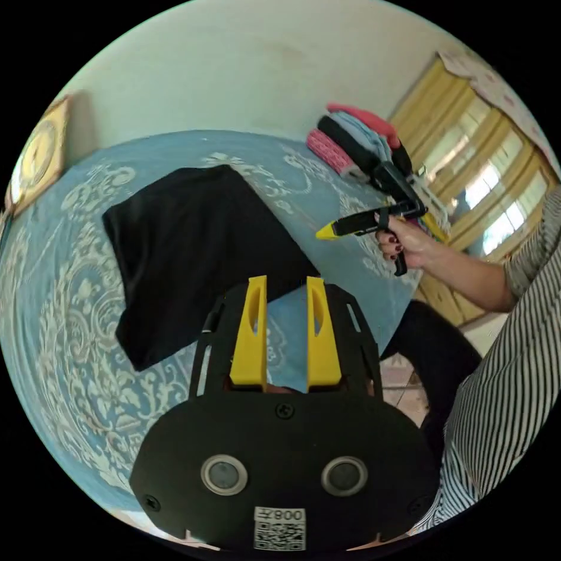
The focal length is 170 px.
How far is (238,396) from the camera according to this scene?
0.163ft

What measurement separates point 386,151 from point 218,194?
2.687 feet

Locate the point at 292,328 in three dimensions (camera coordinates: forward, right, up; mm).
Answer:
(247, 18, -72)

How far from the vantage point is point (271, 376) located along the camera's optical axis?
0.202 metres

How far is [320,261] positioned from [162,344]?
1.016 feet

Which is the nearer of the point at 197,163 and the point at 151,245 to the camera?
the point at 151,245

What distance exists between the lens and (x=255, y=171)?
444mm

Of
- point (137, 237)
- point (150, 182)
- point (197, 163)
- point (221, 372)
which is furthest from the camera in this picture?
point (197, 163)

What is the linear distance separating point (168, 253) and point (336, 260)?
325 millimetres

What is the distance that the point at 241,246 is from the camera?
0.920 ft

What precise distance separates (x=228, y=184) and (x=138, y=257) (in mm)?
257

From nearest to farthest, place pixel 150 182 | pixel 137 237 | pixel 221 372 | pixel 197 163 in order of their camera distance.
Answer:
pixel 221 372
pixel 137 237
pixel 150 182
pixel 197 163

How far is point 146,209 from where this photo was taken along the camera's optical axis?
22.9cm

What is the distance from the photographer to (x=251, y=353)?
0.072 meters

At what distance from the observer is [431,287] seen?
117.4 centimetres

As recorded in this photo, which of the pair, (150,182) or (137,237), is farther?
(150,182)

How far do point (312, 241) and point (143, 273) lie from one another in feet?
1.059

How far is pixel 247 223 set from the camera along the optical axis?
308 mm

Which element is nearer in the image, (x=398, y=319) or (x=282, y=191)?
(x=398, y=319)

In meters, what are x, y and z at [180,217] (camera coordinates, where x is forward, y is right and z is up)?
(0.256, -0.177, 0.112)

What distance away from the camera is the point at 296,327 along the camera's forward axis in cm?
25.0

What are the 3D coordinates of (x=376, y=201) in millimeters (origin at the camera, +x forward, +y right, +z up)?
(715, 481, 405)

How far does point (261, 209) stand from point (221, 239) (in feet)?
0.400
